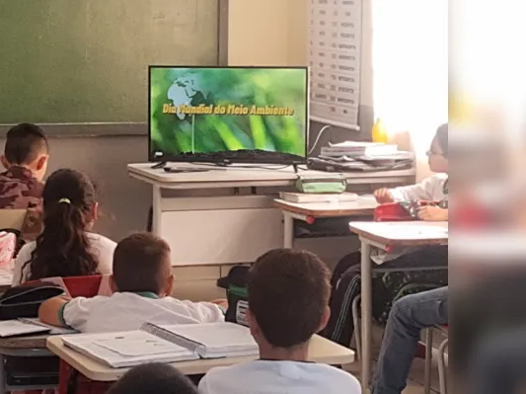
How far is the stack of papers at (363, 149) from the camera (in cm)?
516.0
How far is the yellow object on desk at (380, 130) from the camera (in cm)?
530.5
